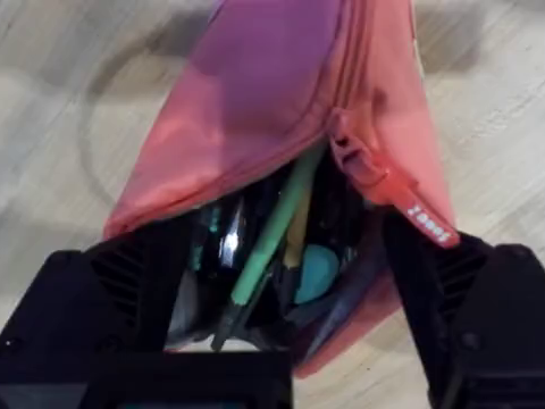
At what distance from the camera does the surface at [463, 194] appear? ~239 millimetres
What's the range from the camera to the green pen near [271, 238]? ~218 millimetres
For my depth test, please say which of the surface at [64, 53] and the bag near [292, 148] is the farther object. The surface at [64, 53]
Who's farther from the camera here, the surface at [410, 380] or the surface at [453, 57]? The surface at [410, 380]
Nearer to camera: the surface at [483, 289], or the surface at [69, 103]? The surface at [483, 289]
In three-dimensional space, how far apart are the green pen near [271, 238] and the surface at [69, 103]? ~137 millimetres
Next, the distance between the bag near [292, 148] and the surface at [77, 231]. ~184 millimetres
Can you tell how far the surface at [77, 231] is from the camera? ~271 millimetres
